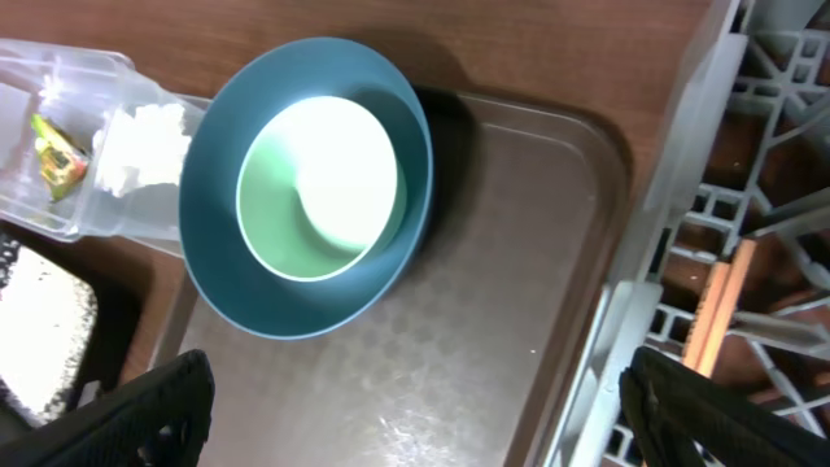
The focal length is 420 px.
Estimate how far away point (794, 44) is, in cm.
21.3
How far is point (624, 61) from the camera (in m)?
0.257
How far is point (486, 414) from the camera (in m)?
0.256
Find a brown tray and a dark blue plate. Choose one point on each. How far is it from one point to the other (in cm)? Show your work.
Brown tray: at (428, 387), depth ≈ 27.2 cm
Dark blue plate: at (280, 309), depth ≈ 29.4 cm
Offset across the image ≈ 11.2 cm
Depth offset = 29.4 - 27.2 = 2.2 cm
Straight-line distance = sqrt(offset across the image^2 + depth offset^2) = sqrt(11.2^2 + 2.2^2) = 11.4 cm
